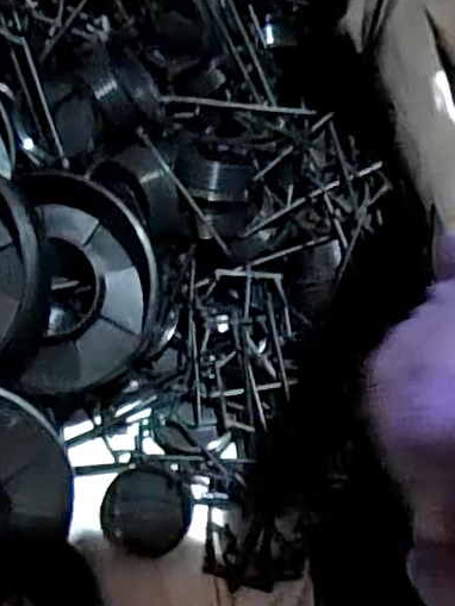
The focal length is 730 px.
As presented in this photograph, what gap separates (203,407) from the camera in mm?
579

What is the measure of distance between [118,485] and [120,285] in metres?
0.152

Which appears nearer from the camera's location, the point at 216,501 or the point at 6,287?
the point at 6,287

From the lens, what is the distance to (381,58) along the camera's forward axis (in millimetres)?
598

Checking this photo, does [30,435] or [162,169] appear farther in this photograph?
[162,169]

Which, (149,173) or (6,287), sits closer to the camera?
(6,287)

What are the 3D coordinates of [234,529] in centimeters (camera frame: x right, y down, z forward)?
(0.5, 17.4, 55.0)

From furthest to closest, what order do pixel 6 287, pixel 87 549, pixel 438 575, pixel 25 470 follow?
pixel 87 549 → pixel 6 287 → pixel 25 470 → pixel 438 575

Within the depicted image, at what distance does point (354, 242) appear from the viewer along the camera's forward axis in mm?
576

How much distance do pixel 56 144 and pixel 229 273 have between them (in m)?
0.165

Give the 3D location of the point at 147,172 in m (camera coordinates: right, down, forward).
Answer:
(-0.060, -0.096, 0.562)

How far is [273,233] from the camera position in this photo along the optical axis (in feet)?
1.953

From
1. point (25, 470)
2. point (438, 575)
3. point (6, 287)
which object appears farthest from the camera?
point (6, 287)

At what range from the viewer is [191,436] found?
0.576 meters

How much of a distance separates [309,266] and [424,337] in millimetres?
310

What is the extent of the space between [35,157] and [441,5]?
313mm

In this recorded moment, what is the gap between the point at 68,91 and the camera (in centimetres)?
58.3

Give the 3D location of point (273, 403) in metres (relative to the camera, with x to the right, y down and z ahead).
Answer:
(0.036, 0.079, 0.574)

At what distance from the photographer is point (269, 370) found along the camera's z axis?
0.575 m

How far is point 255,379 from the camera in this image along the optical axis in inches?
22.36

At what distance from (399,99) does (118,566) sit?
42.3cm

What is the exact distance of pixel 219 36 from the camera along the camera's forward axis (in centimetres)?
60.1

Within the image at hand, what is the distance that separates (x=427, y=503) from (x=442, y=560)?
2.3 centimetres
